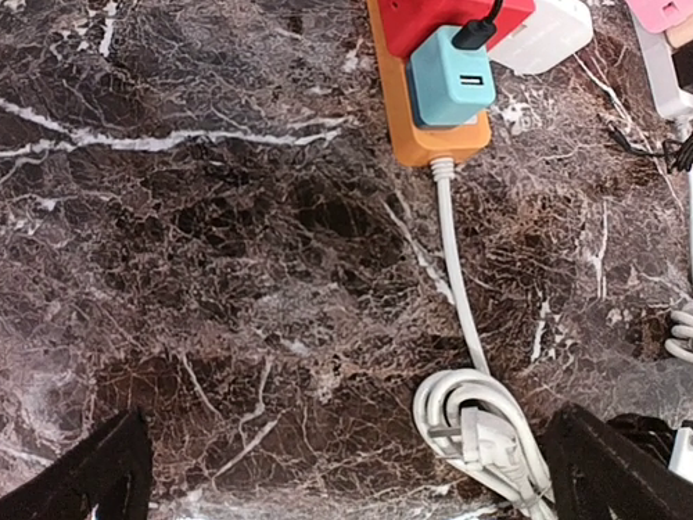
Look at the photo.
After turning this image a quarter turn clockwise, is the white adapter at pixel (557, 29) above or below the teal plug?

below

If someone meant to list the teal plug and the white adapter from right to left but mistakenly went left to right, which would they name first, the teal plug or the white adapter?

the teal plug

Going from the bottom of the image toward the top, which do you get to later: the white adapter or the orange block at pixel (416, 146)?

the white adapter

